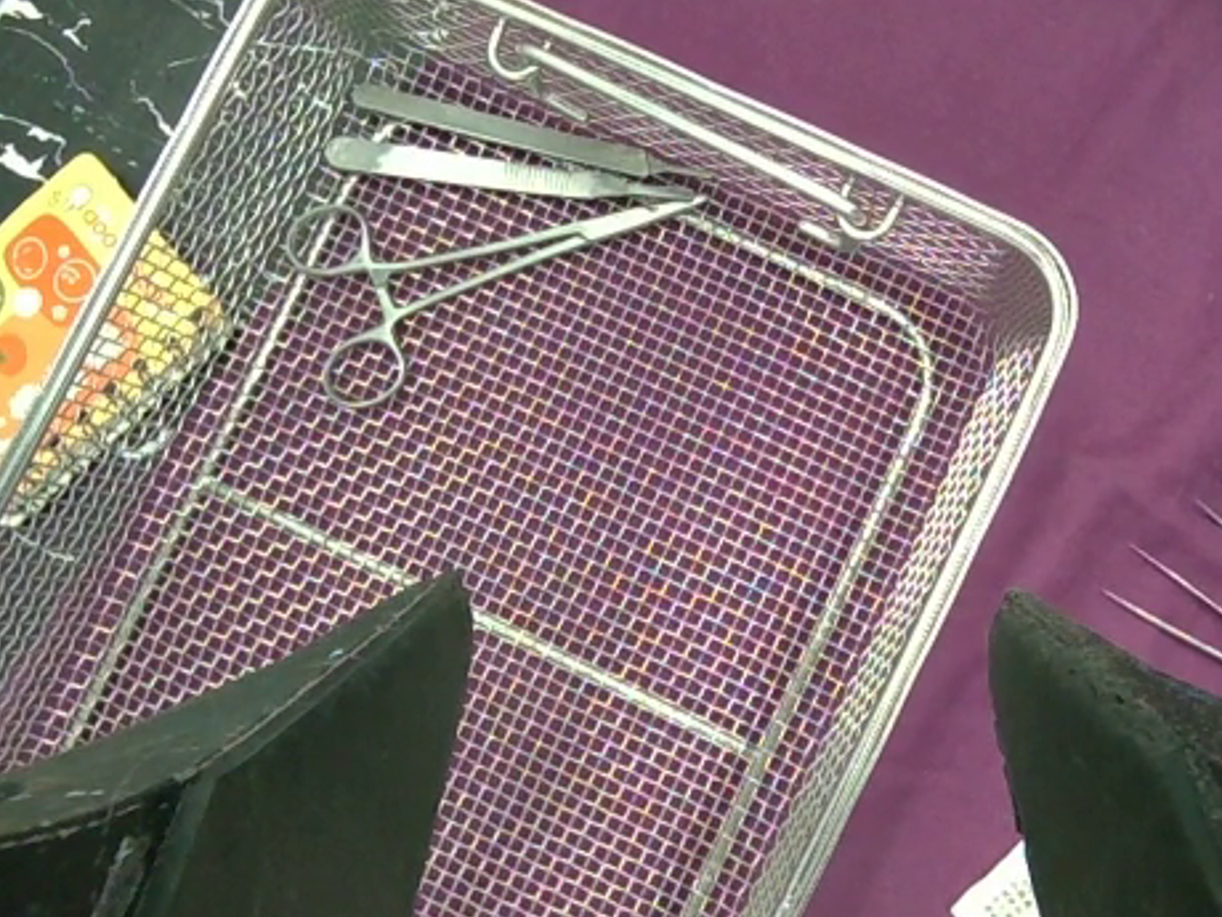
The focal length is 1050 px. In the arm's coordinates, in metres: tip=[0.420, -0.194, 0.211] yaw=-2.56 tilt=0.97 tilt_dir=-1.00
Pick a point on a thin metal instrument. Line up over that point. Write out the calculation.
Thin metal instrument: pixel (349, 155)
Going straight down, the gripper lands at: (728, 596)
Error right in the picture ~ -0.127 m
Error up in the picture ~ 0.147 m
Picture right, in the arm's axes = (cos(yaw), sin(yaw)) = (cos(-2.56), sin(-2.56)) = (-0.836, -0.549)
Picture up, in the arm's axes = (-sin(yaw), cos(yaw)) = (0.549, -0.836)
Move = error right * picture right + error up * picture up = -0.127 * (-0.836, -0.549) + 0.147 * (0.549, -0.836) = (0.187, -0.053) m
Goal = tip + move = (0.420, -0.194) + (0.187, -0.053) = (0.607, -0.247) m
Length of the move = sqrt(0.187**2 + (-0.053)**2) = 0.194 m
Lined up before moving (within 0.02 m)? 0.194 >= 0.02, so no
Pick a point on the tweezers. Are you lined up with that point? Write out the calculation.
Tweezers: pixel (455, 118)
Going straight down, the gripper lands at: (728, 596)
Error right in the picture ~ -0.092 m
Error up in the picture ~ 0.161 m
Picture right, in the arm's axes = (cos(yaw), sin(yaw)) = (cos(-2.56), sin(-2.56)) = (-0.836, -0.549)
Picture up, in the arm's axes = (-sin(yaw), cos(yaw)) = (0.549, -0.836)
Move = error right * picture right + error up * picture up = -0.092 * (-0.836, -0.549) + 0.161 * (0.549, -0.836) = (0.165, -0.084) m
Goal = tip + move = (0.420, -0.194) + (0.165, -0.084) = (0.585, -0.278) m
Length of the move = sqrt(0.165**2 + (-0.084)**2) = 0.185 m
Lined up (within 0.02 m)? 0.185 >= 0.02, so no
